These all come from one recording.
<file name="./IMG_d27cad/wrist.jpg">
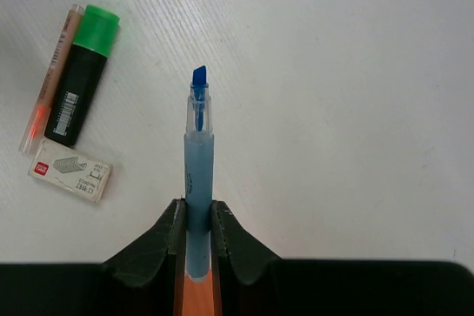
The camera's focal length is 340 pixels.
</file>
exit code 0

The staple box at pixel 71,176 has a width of 1.1 inches.
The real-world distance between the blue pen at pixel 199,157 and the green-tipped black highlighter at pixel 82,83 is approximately 6.5 inches.
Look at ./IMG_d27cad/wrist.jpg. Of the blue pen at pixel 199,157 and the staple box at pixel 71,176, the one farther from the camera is the staple box.
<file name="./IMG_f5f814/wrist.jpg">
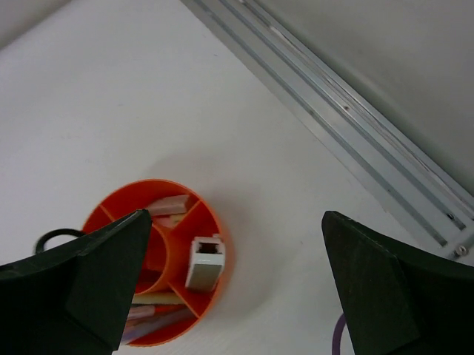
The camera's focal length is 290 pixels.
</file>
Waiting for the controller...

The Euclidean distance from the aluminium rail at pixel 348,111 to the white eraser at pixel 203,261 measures 11.5 inches.
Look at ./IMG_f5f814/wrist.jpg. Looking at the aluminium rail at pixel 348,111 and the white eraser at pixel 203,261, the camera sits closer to the white eraser.
